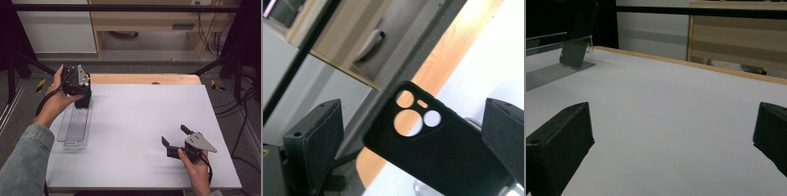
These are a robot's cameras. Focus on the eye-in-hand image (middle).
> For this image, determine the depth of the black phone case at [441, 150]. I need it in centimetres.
19 centimetres
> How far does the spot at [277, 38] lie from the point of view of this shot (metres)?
0.99 metres
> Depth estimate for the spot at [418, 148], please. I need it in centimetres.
18 centimetres
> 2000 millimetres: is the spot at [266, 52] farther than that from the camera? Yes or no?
no
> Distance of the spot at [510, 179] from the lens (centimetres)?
19 centimetres
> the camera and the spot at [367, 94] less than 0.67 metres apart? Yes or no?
no
